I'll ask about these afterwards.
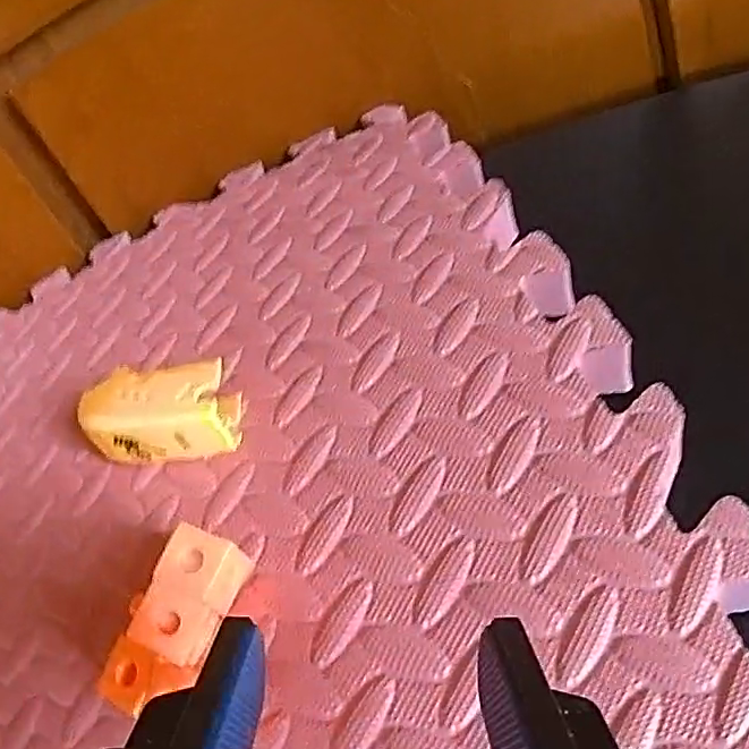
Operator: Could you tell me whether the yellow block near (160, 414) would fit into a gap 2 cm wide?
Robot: No
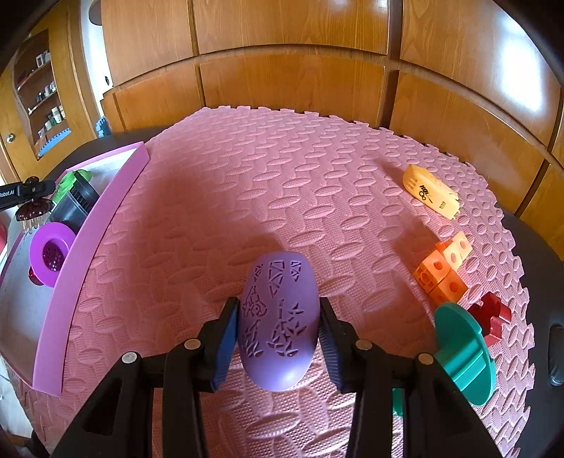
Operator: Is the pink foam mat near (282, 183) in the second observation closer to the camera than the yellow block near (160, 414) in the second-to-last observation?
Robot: Yes
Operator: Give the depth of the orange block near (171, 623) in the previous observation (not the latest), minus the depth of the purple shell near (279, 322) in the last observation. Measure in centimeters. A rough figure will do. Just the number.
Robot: 10
